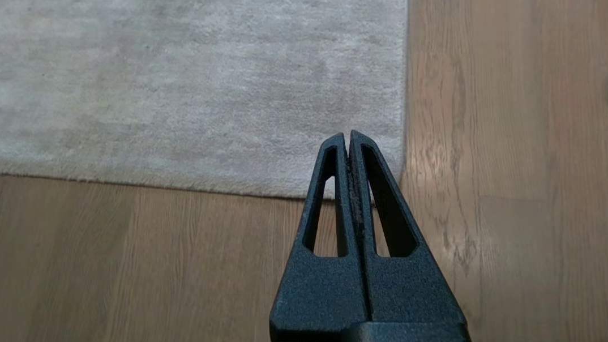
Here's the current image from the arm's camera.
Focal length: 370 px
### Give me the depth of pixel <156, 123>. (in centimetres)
~72.8 centimetres

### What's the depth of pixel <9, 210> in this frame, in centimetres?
~70.1 centimetres

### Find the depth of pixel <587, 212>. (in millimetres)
~644 millimetres

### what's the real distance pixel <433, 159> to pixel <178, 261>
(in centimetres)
~50.3 centimetres

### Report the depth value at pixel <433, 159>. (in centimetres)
~68.6 centimetres

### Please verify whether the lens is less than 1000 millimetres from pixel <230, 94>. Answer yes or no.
Yes

